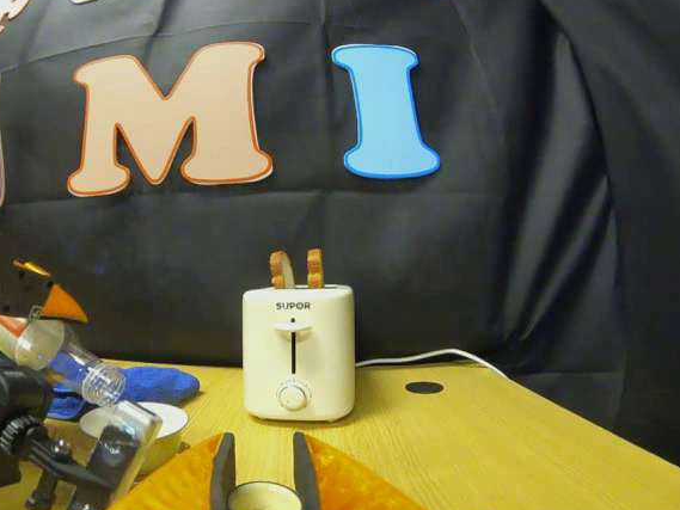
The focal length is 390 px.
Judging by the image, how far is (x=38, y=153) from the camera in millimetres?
550

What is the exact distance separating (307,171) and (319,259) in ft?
0.685

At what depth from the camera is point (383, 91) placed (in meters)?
0.631

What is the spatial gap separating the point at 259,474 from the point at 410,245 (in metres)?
0.463

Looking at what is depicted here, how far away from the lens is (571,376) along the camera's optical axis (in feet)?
2.008

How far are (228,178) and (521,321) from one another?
589 millimetres

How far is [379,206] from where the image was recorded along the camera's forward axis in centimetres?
63.0

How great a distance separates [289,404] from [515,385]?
0.353m

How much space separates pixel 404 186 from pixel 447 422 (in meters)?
0.419

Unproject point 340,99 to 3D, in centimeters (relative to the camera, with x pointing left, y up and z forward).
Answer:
(-1.1, 31.3, 62.9)

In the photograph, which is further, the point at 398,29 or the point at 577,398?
the point at 398,29

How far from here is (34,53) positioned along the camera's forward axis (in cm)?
54.5

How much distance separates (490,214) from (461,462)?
1.538ft

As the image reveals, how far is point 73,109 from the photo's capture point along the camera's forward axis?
21.92 inches

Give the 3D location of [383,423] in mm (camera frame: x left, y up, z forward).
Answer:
(-57, -218, 401)

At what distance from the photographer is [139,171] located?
58.0 cm

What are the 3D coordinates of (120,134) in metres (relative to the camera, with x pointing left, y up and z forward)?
(0.382, 0.256, 0.569)

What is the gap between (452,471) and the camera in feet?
0.904

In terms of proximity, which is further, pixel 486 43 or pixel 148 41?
pixel 486 43

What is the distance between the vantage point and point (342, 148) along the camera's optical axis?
62.7cm
